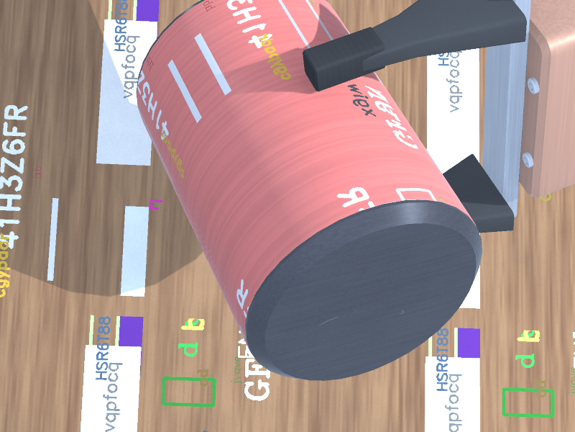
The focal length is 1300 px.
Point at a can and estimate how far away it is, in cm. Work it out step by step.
Location: (304, 190)
Opposite edges: (192, 229), (411, 127)
Size in the image = √((411 − 192)² + (229 − 127)²) = 242 px
Real size ≈ 7.2 cm
Depth = focal length × real size / size in the image = 1300 × 7.2 / 242 = 38.7 cm
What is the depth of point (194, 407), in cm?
73.8
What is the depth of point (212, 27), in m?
0.398
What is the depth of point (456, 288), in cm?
38.0
